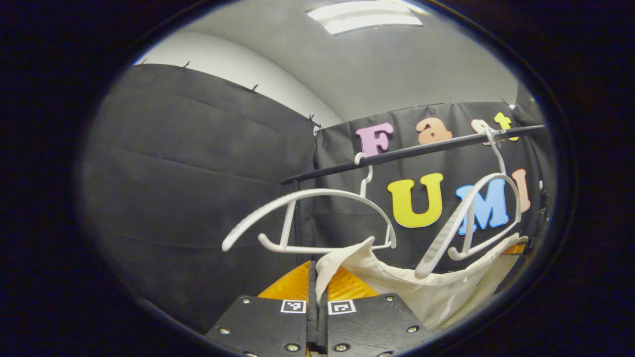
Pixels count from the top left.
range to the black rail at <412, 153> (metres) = 0.22
